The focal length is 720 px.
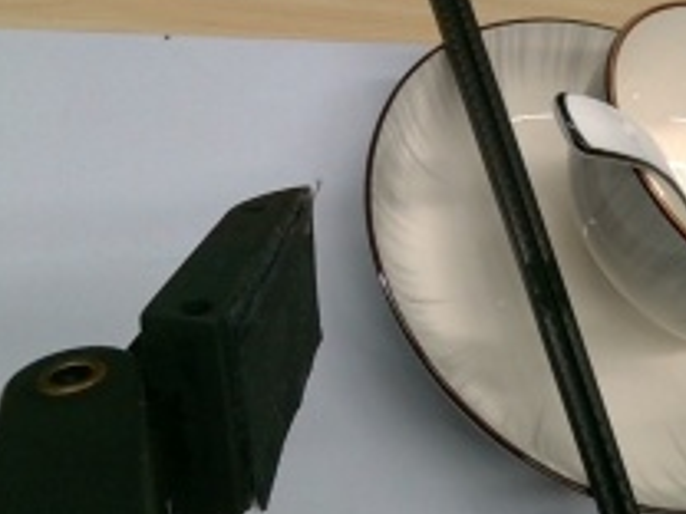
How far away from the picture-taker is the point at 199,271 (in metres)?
0.083

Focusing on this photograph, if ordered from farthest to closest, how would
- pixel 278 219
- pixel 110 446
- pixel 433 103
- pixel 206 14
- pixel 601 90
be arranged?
pixel 206 14 → pixel 433 103 → pixel 601 90 → pixel 278 219 → pixel 110 446

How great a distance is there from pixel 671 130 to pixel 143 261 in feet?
0.560

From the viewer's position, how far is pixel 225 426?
0.077 m

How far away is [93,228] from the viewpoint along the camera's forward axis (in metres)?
0.225

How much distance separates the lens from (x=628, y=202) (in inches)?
6.99

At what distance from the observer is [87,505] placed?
0.196 feet

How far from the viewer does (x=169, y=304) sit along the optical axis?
7.7 cm

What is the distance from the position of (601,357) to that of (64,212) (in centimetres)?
17.0

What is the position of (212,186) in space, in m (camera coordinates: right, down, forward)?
(-0.040, -0.023, 0.240)

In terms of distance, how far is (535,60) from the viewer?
26.0 centimetres

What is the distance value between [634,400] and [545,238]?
0.063 m

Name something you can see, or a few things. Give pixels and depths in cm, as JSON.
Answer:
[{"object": "plate", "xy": [463, 291], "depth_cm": 22.7}, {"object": "chopsticks", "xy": [545, 291], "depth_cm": 19.7}]

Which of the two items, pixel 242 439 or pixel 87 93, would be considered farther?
pixel 87 93

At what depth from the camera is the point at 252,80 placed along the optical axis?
10.37 inches

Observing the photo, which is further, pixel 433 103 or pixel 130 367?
pixel 433 103

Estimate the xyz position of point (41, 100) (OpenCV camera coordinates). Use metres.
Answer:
(-0.093, -0.050, 0.244)

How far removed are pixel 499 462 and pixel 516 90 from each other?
0.440ft
